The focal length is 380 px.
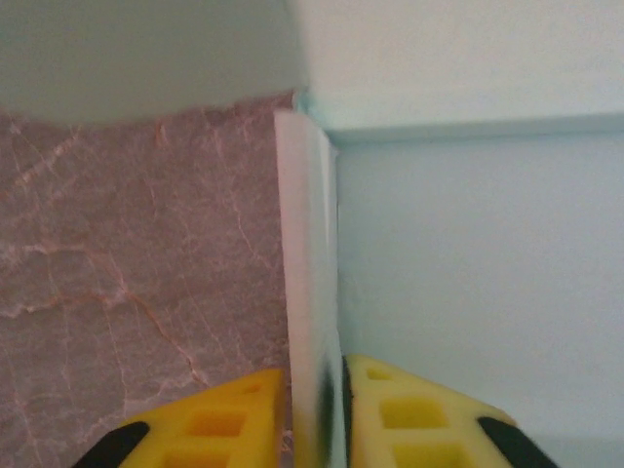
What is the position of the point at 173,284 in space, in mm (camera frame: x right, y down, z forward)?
(-43, 16, 124)

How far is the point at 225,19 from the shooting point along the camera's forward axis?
0.378 feet

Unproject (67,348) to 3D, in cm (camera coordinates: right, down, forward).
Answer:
(-8.4, 4.0, 13.4)

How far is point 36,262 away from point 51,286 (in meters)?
0.010

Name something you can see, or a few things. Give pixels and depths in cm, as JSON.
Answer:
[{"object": "paper box", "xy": [468, 273], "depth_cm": 10.5}]

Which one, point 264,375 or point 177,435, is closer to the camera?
point 177,435

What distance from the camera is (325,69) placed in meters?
0.110

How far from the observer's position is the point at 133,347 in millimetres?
129

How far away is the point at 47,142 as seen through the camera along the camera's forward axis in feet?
0.429

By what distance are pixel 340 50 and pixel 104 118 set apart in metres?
0.079

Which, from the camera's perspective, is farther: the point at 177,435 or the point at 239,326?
the point at 239,326

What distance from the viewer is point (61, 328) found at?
0.440 ft

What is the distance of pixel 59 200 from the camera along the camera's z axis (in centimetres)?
13.1

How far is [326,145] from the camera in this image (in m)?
0.095

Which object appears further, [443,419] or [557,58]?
[557,58]

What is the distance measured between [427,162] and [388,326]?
48 mm

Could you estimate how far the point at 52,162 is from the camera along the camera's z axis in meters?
0.131

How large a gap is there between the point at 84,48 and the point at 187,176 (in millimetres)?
57
